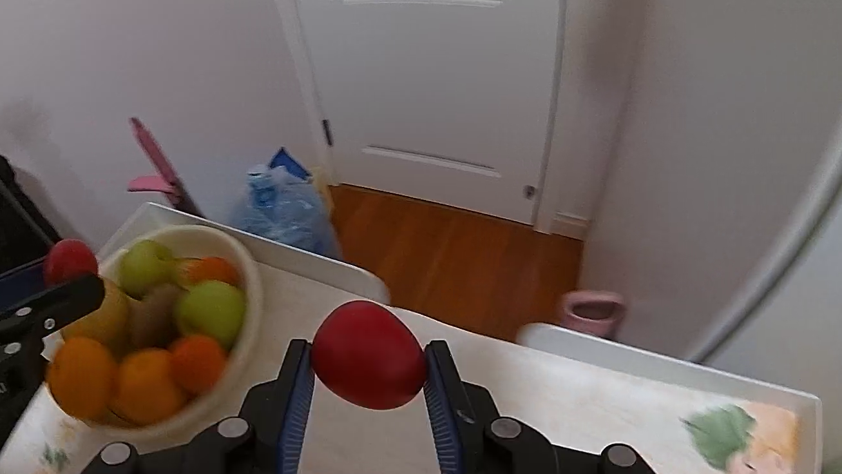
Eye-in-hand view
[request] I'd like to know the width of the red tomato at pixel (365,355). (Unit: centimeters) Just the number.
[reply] 4
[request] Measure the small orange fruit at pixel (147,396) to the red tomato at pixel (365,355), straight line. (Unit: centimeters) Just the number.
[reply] 19
